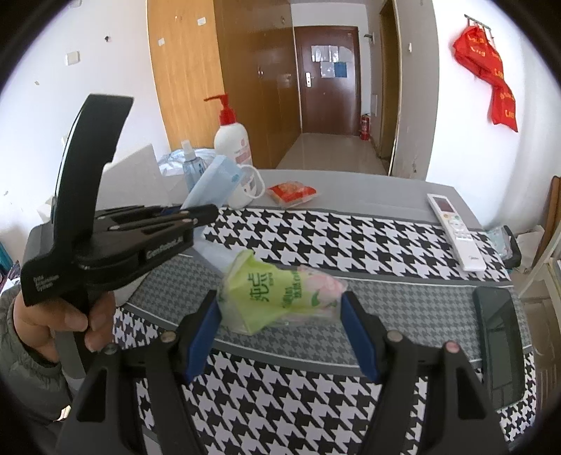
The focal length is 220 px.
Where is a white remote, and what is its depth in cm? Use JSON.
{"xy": [455, 231], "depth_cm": 25.0}
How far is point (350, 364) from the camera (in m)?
0.16
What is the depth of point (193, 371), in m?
0.06
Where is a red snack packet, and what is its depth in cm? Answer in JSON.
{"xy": [291, 192], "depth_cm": 34.9}
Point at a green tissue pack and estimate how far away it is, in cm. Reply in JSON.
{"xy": [277, 290], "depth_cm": 10.3}
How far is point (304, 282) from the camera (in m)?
0.11
